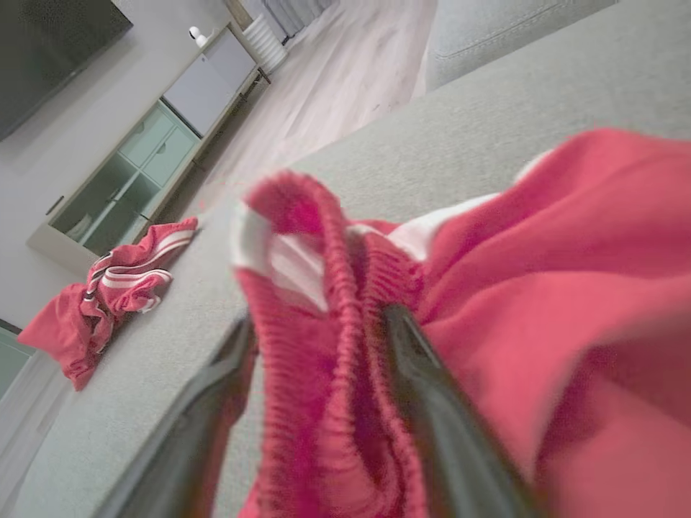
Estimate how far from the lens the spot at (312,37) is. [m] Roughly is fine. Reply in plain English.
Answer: Looking through the camera, the spot at (312,37) is about 2.94 meters away.
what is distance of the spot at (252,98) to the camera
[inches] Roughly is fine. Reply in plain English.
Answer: Relative to the camera, the spot at (252,98) sits at a depth of 113 inches.
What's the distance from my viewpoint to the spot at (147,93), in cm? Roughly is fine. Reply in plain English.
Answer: In camera coordinates, the spot at (147,93) has a depth of 231 centimeters.
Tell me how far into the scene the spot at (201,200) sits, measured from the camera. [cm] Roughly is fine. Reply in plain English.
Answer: The camera is separated from the spot at (201,200) by 200 centimeters.
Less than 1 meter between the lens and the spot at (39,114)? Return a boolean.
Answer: false
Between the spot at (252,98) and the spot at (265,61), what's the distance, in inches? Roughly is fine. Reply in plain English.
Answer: Straight-line distance, the spot at (252,98) to the spot at (265,61): 12 inches.
